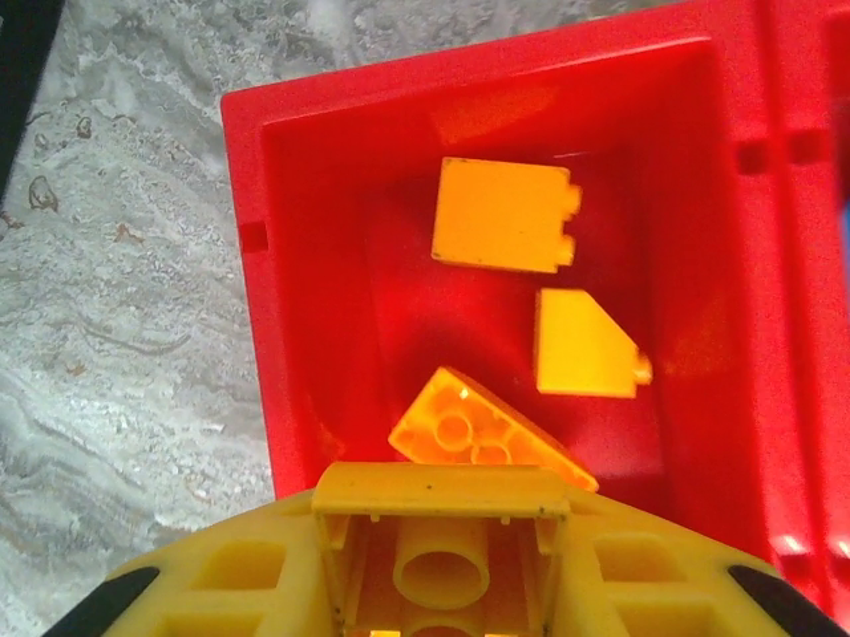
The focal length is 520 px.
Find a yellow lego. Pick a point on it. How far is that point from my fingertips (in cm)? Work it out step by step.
Where the fingertips would meet: pixel (438, 515), depth: about 9.3 cm
Yellow lego: pixel (502, 211), depth: about 15.9 cm
Ahead = object depth - fingertip depth = 15.9 - 9.3 = 6.6 cm
Right of the fingertips: about 2.0 cm
Down from the fingertips: about -6.8 cm
Straight-line distance = sqrt(ahead^2 + right^2 + down^2) = sqrt(6.6^2 + 2.0^2 + (-6.8)^2) = 9.7 cm
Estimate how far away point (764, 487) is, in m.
0.110
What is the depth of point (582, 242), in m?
0.185
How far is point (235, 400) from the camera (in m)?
0.212
